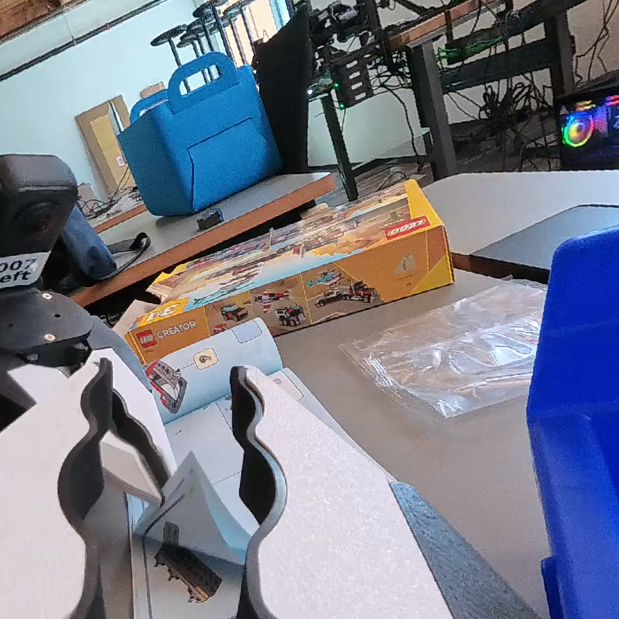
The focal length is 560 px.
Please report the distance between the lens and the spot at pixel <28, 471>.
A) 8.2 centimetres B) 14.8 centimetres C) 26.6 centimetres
A)
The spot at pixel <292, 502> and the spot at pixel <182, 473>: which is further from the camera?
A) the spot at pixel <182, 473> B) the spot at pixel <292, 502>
A)
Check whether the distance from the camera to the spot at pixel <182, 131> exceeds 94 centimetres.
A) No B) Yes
B)
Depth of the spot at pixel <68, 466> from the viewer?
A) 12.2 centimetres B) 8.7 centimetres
B)
